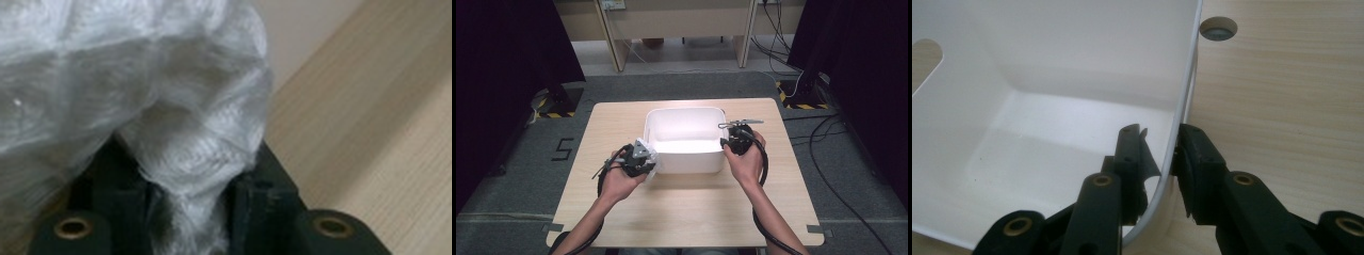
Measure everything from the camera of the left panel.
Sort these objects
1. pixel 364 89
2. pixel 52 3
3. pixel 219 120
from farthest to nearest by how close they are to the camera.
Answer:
pixel 364 89, pixel 219 120, pixel 52 3

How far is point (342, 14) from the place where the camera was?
0.800 ft

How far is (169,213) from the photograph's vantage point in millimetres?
81

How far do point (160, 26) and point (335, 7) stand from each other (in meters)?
0.178

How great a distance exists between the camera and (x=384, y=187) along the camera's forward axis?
0.725 ft

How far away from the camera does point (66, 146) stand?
0.068 meters

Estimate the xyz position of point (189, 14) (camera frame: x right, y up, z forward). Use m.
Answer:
(-0.006, 0.017, 0.069)

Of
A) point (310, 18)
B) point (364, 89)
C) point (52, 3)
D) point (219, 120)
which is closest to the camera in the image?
point (52, 3)

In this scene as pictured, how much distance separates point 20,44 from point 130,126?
25 millimetres

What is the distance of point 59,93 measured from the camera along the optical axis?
0.062 m

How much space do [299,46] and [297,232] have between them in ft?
0.526

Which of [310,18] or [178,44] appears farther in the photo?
[310,18]

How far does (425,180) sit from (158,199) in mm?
171

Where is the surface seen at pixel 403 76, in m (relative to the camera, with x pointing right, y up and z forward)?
(0.082, 0.024, 0.242)

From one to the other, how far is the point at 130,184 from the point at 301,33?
0.505 feet

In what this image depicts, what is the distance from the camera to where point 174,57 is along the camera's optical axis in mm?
70

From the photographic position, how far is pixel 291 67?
23.3 cm

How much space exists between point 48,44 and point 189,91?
2.5 cm

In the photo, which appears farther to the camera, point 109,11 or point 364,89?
point 364,89

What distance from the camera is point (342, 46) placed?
249mm

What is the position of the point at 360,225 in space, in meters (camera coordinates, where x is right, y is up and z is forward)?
(0.020, -0.015, 0.077)

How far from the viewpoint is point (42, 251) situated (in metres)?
0.063

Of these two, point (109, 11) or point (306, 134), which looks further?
point (306, 134)
